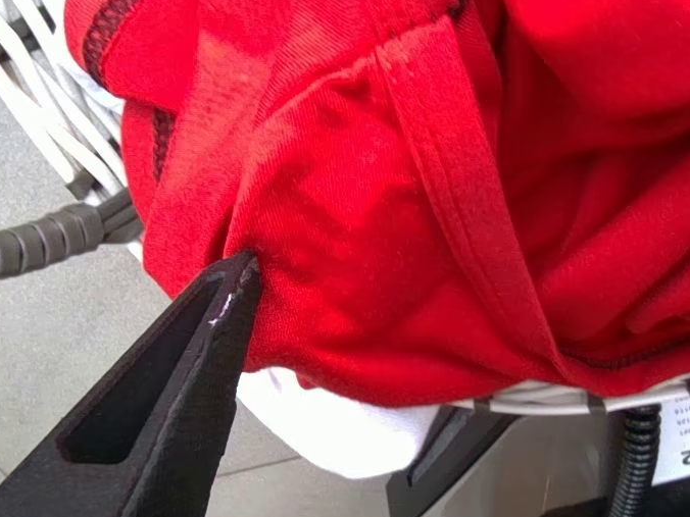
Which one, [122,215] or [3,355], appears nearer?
[122,215]

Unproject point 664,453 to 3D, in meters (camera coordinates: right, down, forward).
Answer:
(0.190, 0.116, 0.367)

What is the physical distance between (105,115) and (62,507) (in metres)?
0.157

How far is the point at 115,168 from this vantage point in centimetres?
21.4

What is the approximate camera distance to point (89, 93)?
0.205m

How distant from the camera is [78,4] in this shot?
0.521ft

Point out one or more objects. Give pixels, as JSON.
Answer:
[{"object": "ribbed band", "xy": [449, 152]}]

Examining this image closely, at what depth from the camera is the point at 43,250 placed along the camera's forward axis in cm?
19.7

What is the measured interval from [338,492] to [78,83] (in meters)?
0.679

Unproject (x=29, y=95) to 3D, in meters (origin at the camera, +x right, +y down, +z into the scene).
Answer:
(-0.087, -0.045, 0.201)

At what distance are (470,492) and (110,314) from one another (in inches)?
16.06

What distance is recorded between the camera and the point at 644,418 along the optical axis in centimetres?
32.8

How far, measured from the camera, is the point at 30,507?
7.7cm

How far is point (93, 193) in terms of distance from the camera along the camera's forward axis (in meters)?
0.212

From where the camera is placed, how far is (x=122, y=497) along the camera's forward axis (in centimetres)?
7.7

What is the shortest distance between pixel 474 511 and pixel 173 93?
1.117ft
